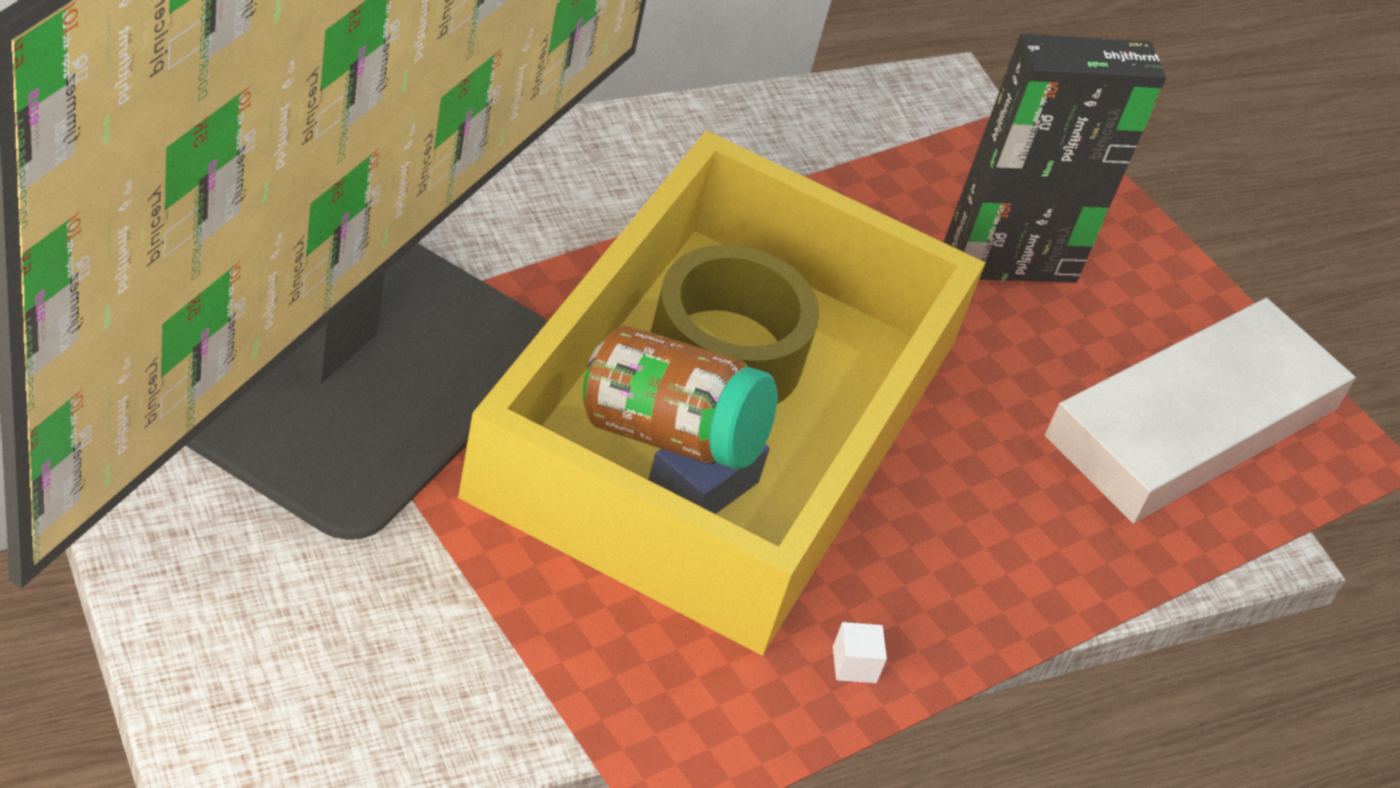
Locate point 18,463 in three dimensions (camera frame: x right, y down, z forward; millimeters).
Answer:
(-318, 32, 1061)

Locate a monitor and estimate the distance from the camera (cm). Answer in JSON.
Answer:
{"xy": [260, 242], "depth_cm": 116.1}

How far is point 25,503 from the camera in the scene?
1.09 metres

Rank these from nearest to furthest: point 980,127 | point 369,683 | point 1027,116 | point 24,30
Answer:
1. point 24,30
2. point 369,683
3. point 1027,116
4. point 980,127

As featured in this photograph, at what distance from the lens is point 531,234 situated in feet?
4.88

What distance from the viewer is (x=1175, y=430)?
1427 mm

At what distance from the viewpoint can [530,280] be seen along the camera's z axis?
1455 mm

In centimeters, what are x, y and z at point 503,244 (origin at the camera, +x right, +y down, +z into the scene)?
(-12.7, -9.7, 147.5)

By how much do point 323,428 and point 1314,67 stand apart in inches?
75.07

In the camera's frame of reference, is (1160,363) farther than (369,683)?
Yes

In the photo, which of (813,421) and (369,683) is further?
(813,421)

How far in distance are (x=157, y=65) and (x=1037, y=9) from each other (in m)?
2.02

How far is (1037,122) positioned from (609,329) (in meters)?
0.30

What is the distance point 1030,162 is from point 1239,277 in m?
1.20

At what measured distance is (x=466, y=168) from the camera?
1348 mm

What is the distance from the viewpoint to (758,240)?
1.49 metres

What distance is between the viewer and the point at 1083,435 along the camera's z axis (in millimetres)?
1418

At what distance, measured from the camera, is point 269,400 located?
133.4cm
